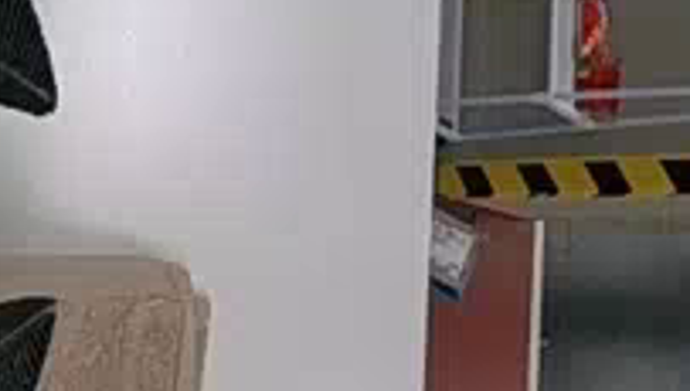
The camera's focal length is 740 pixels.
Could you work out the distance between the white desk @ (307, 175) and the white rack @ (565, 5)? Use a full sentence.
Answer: The Euclidean distance from the white desk @ (307, 175) to the white rack @ (565, 5) measures 1.55 metres.
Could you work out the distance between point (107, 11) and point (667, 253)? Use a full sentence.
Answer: The Euclidean distance from point (107, 11) to point (667, 253) measures 5.30 metres.
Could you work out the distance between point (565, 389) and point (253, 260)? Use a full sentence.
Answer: The Euclidean distance from point (565, 389) to point (253, 260) measures 3.25 metres.
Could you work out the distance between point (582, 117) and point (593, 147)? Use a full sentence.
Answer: The Euclidean distance from point (582, 117) to point (593, 147) measures 0.15 metres.
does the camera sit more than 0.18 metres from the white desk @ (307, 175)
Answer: yep
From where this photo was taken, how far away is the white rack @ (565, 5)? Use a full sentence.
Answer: In camera coordinates, the white rack @ (565, 5) has a depth of 1.76 metres.
